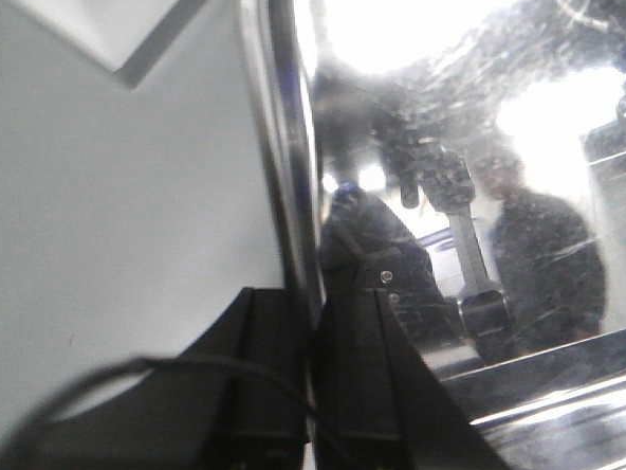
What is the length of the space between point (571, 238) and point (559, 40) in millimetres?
73

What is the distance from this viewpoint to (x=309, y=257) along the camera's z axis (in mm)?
114

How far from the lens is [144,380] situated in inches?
2.89

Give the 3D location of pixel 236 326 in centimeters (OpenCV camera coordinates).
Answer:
(-1.4, 1.7, 9.6)

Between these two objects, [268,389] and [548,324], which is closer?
[268,389]

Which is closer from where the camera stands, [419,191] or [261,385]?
[261,385]

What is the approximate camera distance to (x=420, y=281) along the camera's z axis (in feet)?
0.702

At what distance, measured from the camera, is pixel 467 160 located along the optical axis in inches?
7.37

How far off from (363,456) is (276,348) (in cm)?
2.6

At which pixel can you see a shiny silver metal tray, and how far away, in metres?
[484,195], 0.193 metres

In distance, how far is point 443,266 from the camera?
0.206 metres

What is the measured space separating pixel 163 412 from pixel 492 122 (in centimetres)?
15.6

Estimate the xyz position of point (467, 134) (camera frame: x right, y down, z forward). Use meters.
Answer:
(0.055, -0.036, 0.185)

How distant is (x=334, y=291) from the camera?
111 millimetres

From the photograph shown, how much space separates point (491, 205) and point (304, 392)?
0.134 m

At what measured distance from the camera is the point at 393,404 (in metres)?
0.077

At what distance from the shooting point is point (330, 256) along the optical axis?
8.58 inches

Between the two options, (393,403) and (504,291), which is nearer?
(393,403)
